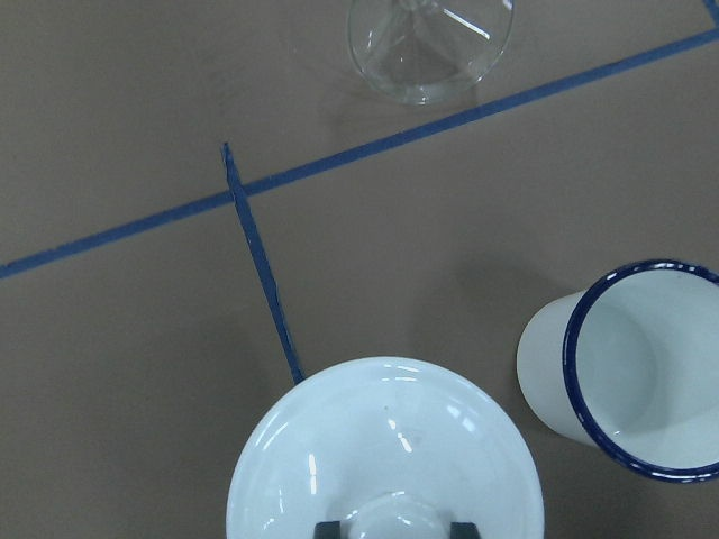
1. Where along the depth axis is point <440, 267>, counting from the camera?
It's roughly 374 mm from the lens.
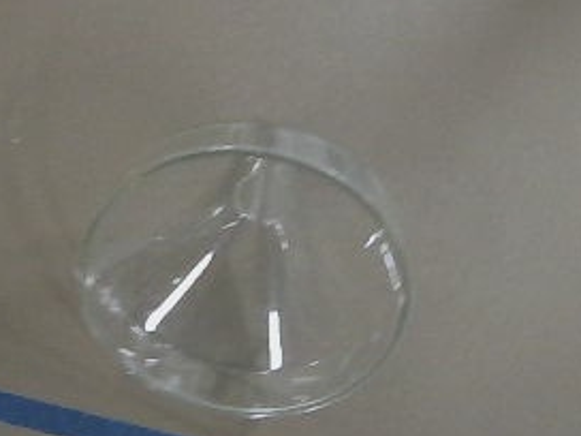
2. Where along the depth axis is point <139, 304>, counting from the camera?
It's roughly 378 mm from the lens.
